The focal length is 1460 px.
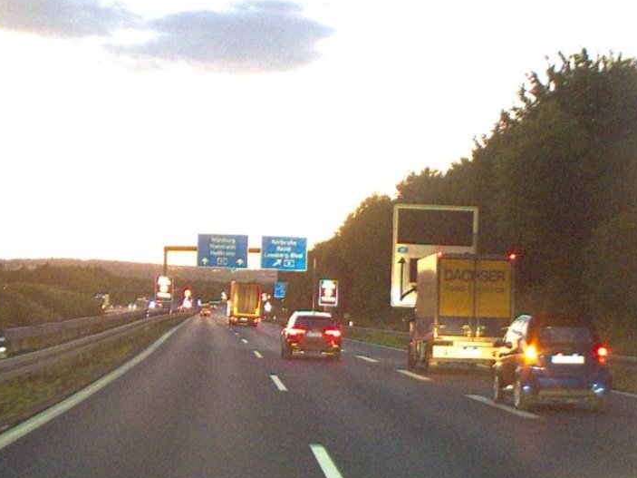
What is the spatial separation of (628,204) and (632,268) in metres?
9.22

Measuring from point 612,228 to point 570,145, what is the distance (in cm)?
911

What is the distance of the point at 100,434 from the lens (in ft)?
60.4

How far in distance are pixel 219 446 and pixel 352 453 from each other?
1.71 m

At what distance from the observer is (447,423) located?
20976 millimetres

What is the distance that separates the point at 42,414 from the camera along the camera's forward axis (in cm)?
2219

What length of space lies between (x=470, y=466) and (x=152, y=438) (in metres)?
4.43

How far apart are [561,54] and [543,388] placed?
57636 millimetres

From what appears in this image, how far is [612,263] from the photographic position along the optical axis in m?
55.6

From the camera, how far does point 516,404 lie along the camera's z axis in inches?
988

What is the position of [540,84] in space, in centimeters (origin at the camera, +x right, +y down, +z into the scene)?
(1166, -770, 7789)

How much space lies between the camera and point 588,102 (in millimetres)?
73729

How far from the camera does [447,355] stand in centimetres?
3715

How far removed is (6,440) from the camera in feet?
56.3

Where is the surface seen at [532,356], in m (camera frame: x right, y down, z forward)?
(3.42, 1.80, 23.47)

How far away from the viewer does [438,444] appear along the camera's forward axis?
1759 centimetres

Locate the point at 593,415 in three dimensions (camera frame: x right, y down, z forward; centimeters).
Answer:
(433, 266, 2317)
